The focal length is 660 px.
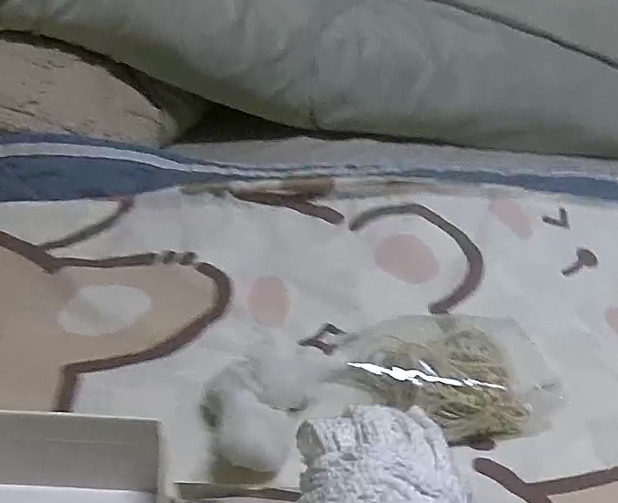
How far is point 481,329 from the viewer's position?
407 mm

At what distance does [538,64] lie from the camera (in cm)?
69.6

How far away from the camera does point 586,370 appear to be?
1.302 feet

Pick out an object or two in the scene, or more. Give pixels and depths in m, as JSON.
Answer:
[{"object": "grey duvet", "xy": [429, 26], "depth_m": 0.707}]

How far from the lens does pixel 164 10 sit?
603mm

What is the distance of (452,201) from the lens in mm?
513

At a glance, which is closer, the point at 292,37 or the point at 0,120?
the point at 0,120

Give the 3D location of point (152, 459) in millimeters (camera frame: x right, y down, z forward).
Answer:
(-77, 97, 301)

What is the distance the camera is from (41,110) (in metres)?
0.56

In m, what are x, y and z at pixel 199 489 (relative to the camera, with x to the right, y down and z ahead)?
(-0.058, 0.119, 0.319)

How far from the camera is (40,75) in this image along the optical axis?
57.0 cm

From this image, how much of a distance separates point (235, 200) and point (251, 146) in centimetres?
18.4

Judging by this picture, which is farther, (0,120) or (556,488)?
(0,120)

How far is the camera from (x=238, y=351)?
0.41m

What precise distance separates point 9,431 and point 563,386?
32.1 cm

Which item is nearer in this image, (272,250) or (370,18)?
(272,250)

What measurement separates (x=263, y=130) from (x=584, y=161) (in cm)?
35.4

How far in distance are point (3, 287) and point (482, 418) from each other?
13.39 inches
